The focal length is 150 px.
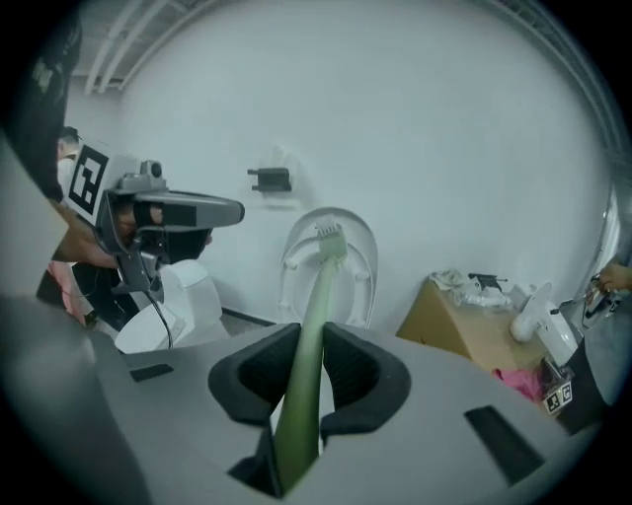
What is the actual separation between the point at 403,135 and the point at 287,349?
0.802 meters

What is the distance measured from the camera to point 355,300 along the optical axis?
54.9cm

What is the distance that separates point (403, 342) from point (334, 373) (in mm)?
52

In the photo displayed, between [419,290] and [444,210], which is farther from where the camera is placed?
[419,290]

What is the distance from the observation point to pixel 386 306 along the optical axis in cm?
83.7

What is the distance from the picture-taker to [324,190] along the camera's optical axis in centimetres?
66.9

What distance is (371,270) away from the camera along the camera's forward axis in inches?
20.23

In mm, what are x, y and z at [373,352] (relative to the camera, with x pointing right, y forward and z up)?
(29, 61, -50)

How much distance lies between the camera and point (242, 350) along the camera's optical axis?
62 mm

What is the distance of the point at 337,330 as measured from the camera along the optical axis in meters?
0.090

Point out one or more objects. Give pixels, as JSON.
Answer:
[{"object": "toilet brush", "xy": [314, 315]}]

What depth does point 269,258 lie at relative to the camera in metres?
0.875

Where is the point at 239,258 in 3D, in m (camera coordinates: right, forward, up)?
(-0.498, 0.920, -0.062)

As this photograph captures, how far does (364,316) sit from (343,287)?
144 millimetres

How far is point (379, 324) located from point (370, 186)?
0.855m

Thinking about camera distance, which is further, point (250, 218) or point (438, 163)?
point (250, 218)

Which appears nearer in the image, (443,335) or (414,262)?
(443,335)

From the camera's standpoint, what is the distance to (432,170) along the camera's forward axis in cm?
52.7
